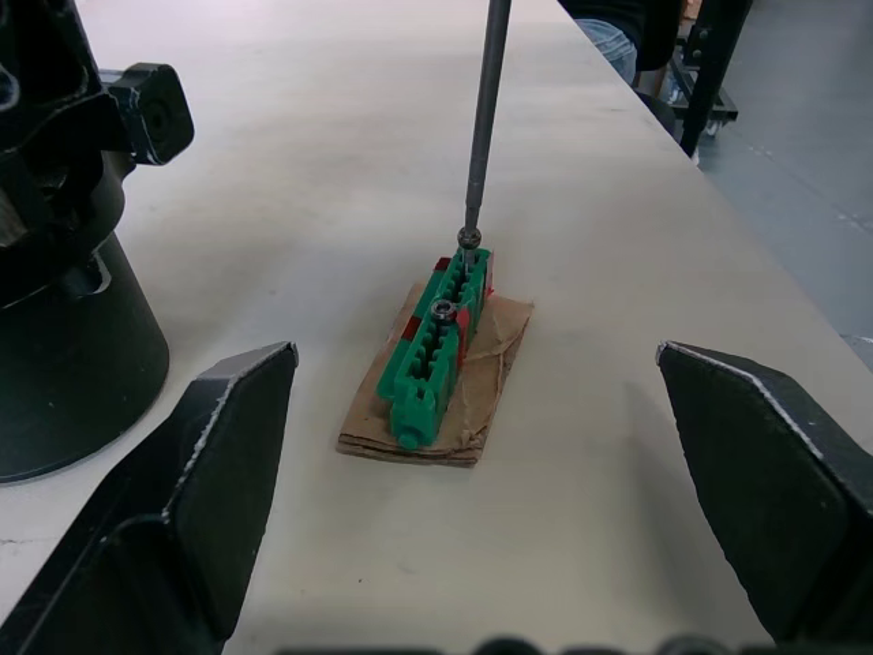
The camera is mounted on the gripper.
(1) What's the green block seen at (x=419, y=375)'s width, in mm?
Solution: 13 mm
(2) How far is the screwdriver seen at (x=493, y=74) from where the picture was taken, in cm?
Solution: 9.0 cm
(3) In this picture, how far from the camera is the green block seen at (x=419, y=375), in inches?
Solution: 4.0 in
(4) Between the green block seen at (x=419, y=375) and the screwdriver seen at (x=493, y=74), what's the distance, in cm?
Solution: 5.4 cm
